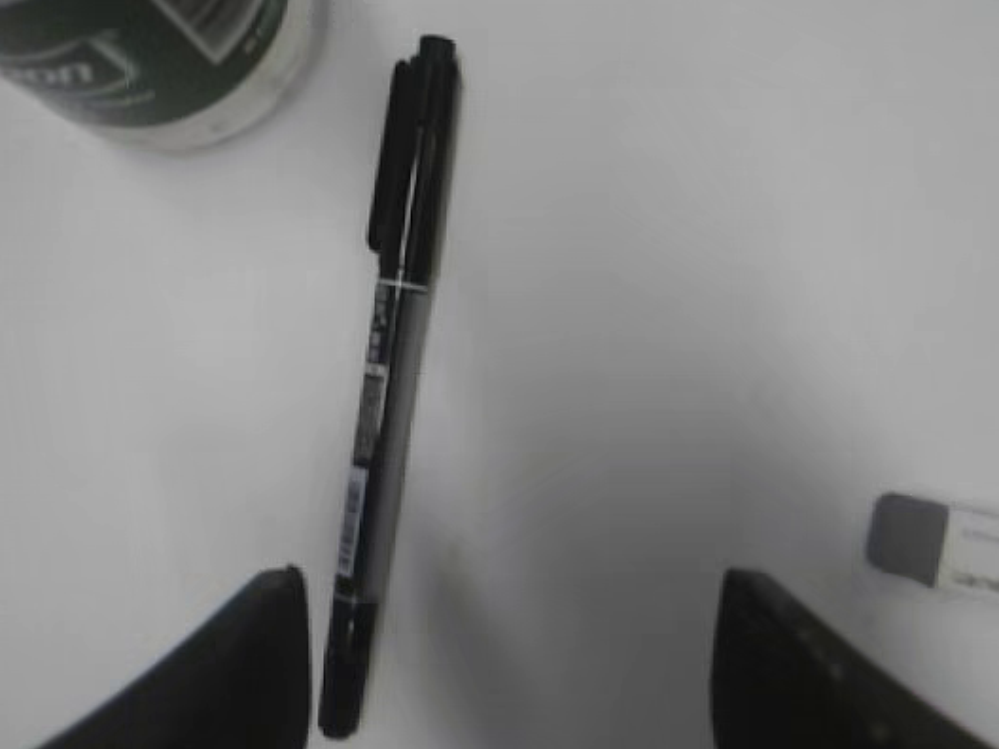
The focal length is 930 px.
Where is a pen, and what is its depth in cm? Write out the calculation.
Pixel: (385, 375)
Endpoints: (343, 738), (430, 36)
Apparent span = √((430 − 343)² + (738 − 36)²) = 707 px
Physical span ≈ 14.0 cm
Distance from the camera = focal length × physical span ÷ apparent span = 930 × 14.0 ÷ 707 = 18.4 cm
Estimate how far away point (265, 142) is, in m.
0.19
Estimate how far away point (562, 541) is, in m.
0.19
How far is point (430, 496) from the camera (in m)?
0.19
